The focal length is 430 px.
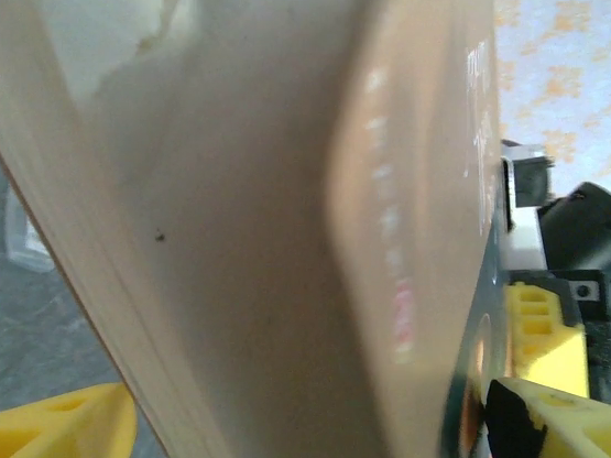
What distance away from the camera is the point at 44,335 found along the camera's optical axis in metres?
0.377

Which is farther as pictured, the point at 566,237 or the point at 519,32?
the point at 519,32

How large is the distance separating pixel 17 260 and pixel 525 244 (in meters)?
0.421

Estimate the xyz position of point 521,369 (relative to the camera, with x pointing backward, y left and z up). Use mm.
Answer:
(-143, -72, -47)

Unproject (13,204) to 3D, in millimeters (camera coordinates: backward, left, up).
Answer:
(-434, 295, 25)

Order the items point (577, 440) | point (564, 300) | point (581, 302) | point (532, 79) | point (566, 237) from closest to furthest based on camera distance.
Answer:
point (577, 440) → point (564, 300) → point (581, 302) → point (566, 237) → point (532, 79)

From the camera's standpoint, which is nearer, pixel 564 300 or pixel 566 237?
pixel 564 300

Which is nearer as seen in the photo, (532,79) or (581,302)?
(581,302)

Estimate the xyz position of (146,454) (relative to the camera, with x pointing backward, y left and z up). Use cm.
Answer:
(-38.4, 14.4, -20.5)

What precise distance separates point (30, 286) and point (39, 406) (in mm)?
380

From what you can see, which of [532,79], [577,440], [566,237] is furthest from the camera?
[532,79]

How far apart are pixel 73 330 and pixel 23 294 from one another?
0.178 ft

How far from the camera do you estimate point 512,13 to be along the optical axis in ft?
2.091

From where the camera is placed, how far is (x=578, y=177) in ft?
1.977

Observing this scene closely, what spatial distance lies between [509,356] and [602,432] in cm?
8.5

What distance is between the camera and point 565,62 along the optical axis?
610mm

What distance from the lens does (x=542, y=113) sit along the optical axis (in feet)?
2.033

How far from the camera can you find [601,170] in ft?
1.944

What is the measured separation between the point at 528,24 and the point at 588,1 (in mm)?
75

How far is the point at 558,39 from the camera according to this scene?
2.015ft

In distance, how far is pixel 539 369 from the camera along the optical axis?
0.144 m

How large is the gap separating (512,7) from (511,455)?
71.6 centimetres

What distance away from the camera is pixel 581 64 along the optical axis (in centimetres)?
60.3
